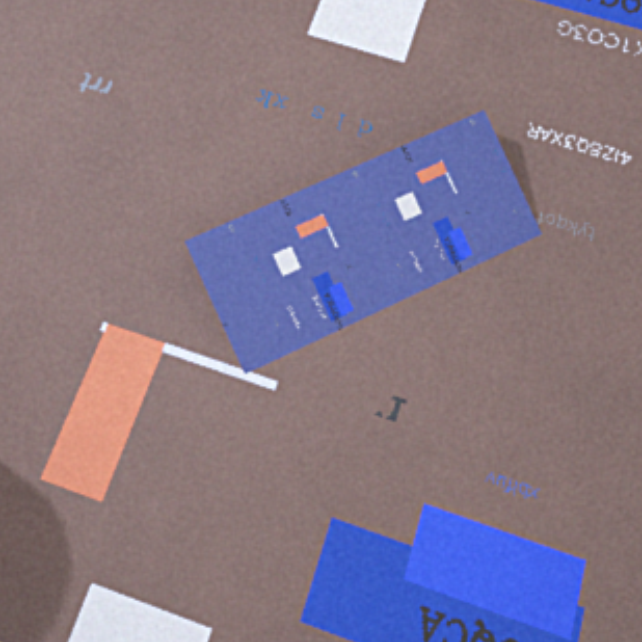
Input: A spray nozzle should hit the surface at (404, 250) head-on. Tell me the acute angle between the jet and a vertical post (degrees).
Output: 15
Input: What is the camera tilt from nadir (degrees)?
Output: 13
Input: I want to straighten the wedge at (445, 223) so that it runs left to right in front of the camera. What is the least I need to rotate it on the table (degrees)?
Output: 26
